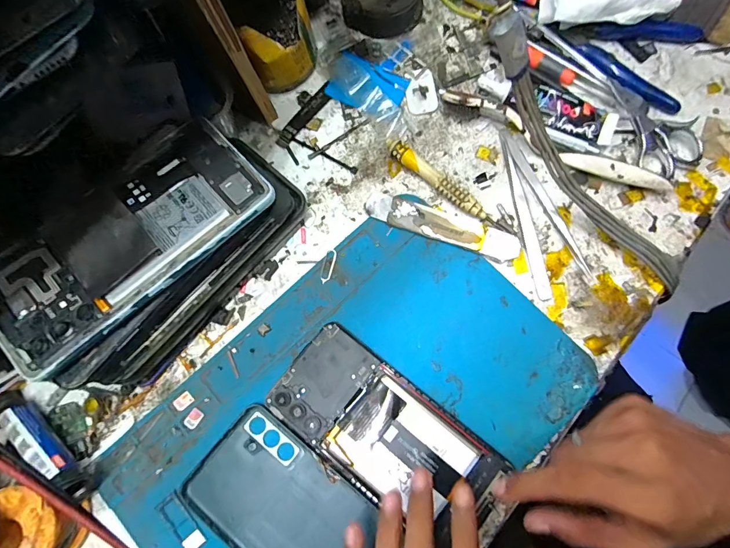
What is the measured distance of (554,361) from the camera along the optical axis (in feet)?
0.838

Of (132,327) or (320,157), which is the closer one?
(132,327)

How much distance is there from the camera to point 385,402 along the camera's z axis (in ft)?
0.843

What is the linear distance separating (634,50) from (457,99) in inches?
6.40

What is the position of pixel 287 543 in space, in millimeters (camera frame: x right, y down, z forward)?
(-49, 174, 251)

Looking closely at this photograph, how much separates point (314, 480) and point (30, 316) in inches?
7.26

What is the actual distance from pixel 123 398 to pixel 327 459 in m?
0.150

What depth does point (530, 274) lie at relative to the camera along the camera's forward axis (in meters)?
0.274

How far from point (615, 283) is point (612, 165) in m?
0.086

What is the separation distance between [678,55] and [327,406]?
0.392 meters

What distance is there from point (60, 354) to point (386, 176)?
0.227 m

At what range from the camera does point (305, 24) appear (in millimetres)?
302

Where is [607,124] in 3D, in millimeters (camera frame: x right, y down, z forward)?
(187, -115, 289)

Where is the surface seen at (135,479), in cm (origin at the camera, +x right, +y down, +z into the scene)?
(-15.1, 13.8, 27.3)

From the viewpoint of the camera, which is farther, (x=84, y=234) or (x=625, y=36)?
(x=625, y=36)

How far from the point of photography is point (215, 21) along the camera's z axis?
239 millimetres

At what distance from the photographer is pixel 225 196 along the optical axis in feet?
0.776

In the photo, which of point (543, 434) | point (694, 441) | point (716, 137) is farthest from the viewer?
point (716, 137)

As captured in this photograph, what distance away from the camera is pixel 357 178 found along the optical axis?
31.1 centimetres

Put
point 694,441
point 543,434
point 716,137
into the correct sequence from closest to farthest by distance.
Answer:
point 694,441, point 543,434, point 716,137

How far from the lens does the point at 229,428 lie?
27.2cm

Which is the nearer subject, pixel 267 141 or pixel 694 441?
pixel 694 441

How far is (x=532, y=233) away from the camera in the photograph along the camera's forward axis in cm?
27.8
